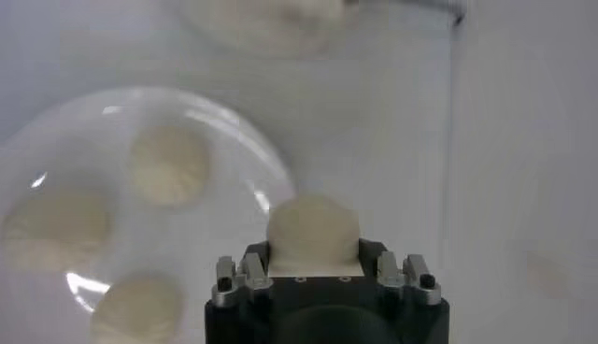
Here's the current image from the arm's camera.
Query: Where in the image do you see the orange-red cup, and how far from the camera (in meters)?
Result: Not found
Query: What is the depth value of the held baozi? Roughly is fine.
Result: 0.22 metres
